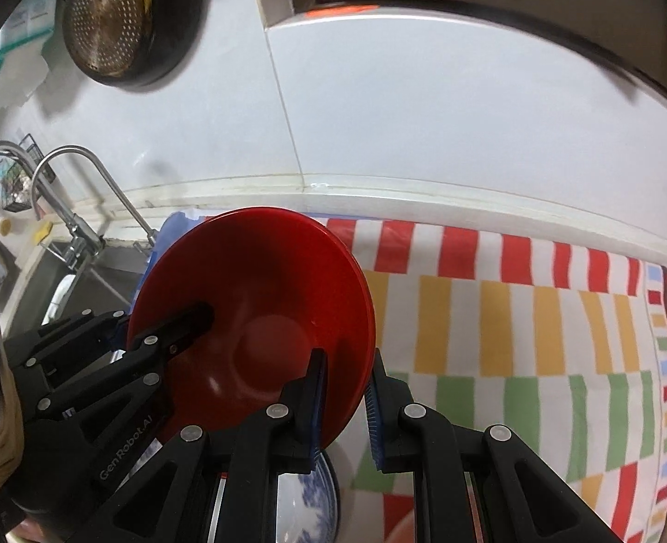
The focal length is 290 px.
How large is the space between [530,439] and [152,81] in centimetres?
54.1

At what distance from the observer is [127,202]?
29.4 centimetres

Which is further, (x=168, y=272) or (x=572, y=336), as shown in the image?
(x=572, y=336)

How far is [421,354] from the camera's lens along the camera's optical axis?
0.803 ft

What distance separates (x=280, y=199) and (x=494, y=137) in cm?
26.0

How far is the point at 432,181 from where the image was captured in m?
0.29

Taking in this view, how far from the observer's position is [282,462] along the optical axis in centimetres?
6.2

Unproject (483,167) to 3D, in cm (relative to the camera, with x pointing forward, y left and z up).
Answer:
(25.5, -15.7, 11.1)

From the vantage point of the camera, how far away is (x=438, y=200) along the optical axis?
11.75 inches

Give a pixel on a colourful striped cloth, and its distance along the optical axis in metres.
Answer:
[501,312], 0.252 metres

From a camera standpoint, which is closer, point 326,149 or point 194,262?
point 194,262

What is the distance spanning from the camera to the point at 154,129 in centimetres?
29.6

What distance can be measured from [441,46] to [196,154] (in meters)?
0.32

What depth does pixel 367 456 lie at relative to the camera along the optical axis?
0.656 feet

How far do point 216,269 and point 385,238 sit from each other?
215 mm

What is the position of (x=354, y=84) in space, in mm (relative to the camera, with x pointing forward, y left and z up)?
(220, -18, 171)

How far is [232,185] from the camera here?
36.3cm

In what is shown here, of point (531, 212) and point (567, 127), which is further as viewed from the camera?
point (531, 212)
